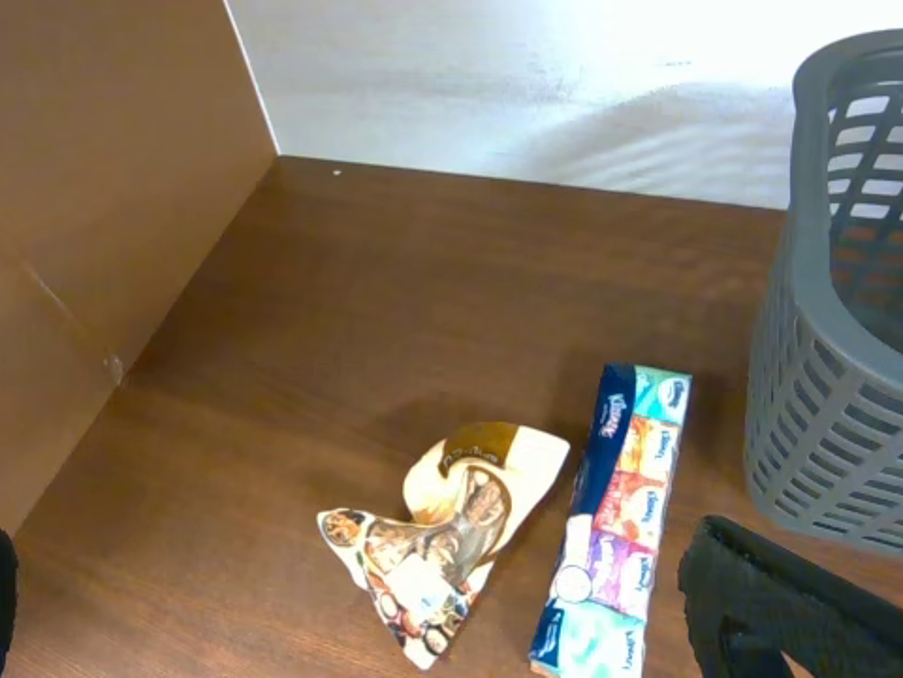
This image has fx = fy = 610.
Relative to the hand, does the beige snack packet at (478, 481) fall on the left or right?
right
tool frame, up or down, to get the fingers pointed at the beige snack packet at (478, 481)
down
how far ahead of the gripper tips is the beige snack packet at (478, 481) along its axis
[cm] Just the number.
34.3
